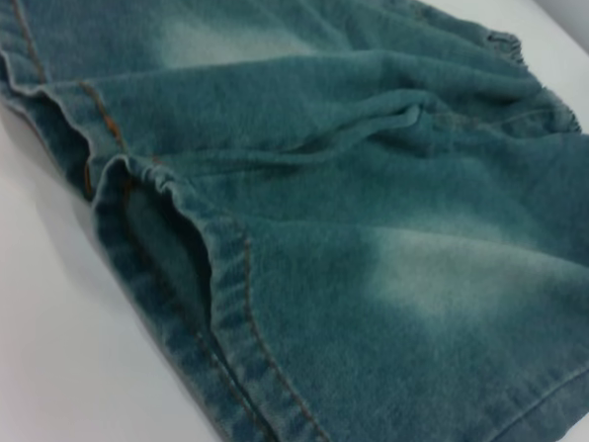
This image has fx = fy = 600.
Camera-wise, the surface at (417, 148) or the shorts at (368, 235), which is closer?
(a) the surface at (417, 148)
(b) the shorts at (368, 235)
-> b
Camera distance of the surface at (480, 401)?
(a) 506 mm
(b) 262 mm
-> b
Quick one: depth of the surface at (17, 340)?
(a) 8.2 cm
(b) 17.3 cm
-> b
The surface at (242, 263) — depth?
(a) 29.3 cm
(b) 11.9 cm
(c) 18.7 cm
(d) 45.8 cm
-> c
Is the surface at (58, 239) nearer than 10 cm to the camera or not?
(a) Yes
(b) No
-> b
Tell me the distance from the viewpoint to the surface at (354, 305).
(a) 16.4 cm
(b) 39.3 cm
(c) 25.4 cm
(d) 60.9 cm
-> c
